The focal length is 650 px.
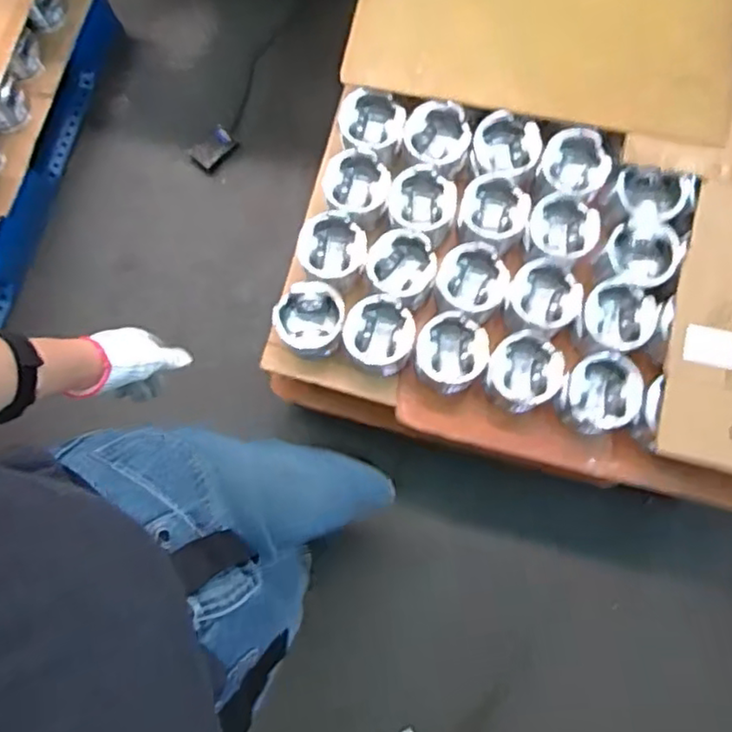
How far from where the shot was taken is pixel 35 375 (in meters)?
0.510

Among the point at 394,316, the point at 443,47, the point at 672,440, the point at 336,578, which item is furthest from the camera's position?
the point at 336,578

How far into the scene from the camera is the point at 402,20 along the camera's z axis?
47.12 inches

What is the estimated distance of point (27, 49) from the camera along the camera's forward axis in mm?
1389

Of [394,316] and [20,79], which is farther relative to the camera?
[20,79]

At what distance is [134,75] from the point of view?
1591mm

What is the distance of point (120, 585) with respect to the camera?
28.8 centimetres

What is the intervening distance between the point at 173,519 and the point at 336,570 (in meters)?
0.894

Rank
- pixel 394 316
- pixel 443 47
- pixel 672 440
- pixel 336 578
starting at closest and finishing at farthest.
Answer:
1. pixel 672 440
2. pixel 394 316
3. pixel 443 47
4. pixel 336 578

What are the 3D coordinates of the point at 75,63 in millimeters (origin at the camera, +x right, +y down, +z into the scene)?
(-700, -728, 1565)

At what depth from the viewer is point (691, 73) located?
3.693 ft

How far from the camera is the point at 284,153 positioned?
154.4cm

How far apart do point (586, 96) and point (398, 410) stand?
0.662 metres

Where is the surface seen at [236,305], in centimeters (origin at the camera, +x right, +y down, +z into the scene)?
(-30.0, -13.9, 150.3)

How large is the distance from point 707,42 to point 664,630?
128.3cm

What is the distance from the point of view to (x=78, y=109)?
1.552 metres

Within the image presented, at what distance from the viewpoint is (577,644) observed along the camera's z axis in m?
1.645

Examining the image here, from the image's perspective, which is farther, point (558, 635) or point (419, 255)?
point (558, 635)

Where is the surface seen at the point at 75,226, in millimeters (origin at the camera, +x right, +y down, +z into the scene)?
(-707, -338, 1579)

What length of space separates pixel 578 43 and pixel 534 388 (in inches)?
25.39

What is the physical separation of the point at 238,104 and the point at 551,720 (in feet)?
5.377

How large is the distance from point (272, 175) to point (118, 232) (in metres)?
0.402

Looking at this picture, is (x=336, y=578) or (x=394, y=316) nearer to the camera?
(x=394, y=316)
